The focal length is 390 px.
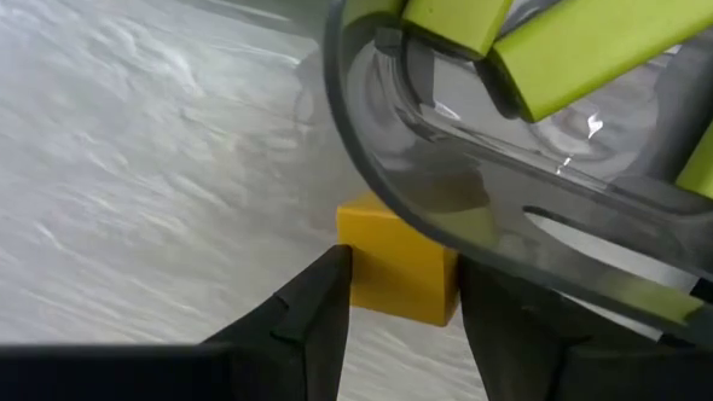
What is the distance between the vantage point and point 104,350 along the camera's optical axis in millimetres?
36

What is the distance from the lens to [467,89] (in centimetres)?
11.5

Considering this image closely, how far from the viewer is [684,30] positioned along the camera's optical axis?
0.298 ft

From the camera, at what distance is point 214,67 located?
11.6 centimetres

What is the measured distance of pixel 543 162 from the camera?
12.0 cm

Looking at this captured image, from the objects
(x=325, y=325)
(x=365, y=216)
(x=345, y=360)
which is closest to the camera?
(x=325, y=325)

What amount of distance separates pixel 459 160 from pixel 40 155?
13.3cm

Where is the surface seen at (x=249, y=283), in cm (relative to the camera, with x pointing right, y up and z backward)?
(-3.7, -2.9, -13.8)

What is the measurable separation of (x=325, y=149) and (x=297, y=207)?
0.070 ft

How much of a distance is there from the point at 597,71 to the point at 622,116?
0.03 m

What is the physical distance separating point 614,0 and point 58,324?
0.20m

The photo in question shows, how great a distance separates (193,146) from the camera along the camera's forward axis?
124mm

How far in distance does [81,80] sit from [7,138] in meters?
0.03

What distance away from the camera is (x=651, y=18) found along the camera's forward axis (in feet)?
0.29

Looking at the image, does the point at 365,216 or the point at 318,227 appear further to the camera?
the point at 318,227

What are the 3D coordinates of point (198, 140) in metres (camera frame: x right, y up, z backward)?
(-0.049, 0.019, -0.123)

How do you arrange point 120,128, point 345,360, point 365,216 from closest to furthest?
point 365,216 → point 120,128 → point 345,360

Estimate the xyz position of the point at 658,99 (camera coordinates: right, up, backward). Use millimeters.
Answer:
(89, 30, -113)

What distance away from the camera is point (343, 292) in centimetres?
8.6

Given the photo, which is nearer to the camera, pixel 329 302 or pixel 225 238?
pixel 329 302

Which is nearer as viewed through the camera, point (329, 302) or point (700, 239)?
point (329, 302)

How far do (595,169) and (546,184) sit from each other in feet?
0.05

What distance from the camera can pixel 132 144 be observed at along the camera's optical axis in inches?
4.90
